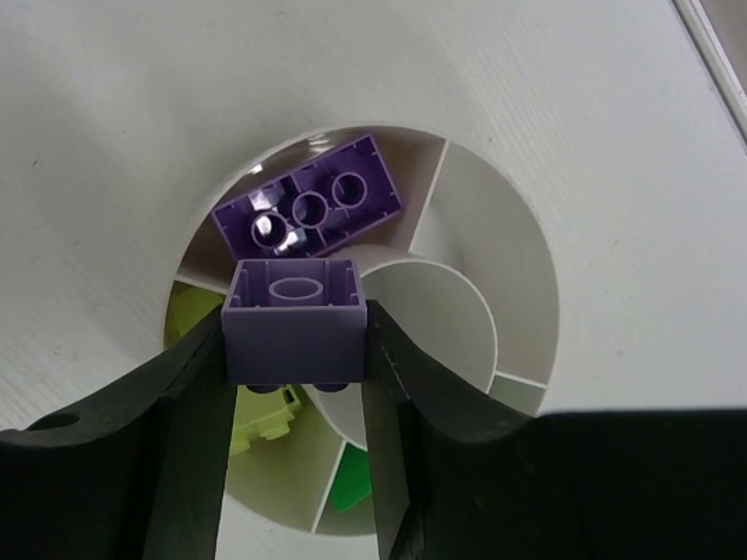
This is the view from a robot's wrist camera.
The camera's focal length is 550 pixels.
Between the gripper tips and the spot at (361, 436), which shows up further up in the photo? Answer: The gripper tips.
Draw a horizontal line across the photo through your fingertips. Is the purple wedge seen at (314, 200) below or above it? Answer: Above.
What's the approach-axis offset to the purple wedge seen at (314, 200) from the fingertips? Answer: 5.5 cm.
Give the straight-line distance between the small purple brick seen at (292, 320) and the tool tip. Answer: 2.7 cm.
